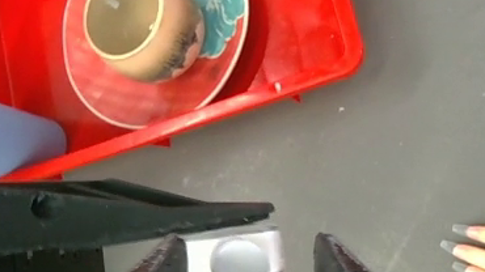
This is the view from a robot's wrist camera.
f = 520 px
<question>Pulling the brown mug to centre it in the picture: is the leading edge its right or left side?</question>
<answer>right</answer>
<question>To protect a centred gripper from the brown mug, on which side should a bumper pad go, right or left?</question>
<answer>left</answer>
